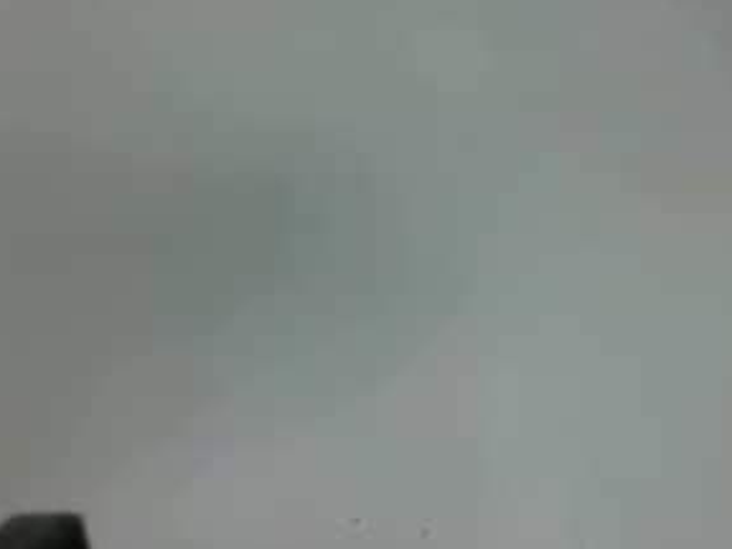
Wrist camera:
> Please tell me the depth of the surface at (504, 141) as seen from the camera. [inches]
16.5 in.
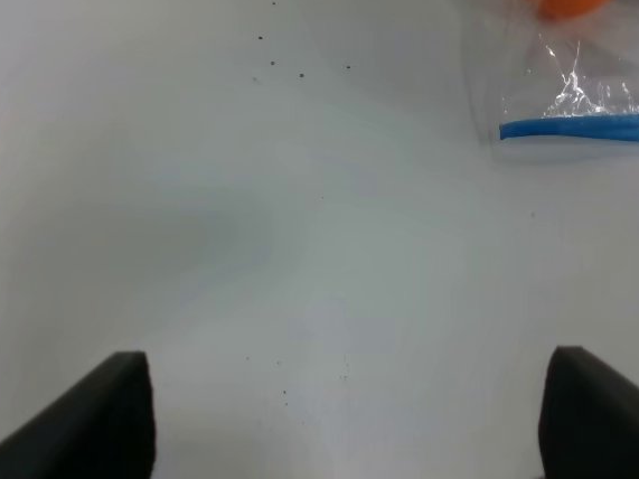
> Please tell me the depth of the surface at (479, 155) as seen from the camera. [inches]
17.3 in.
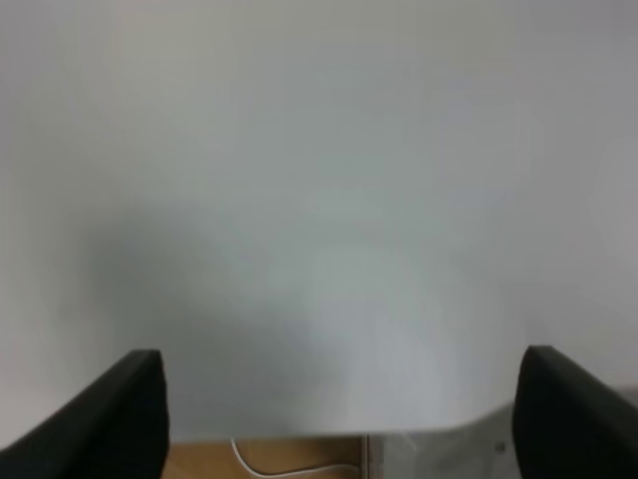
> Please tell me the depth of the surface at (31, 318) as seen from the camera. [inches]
12.6 in.
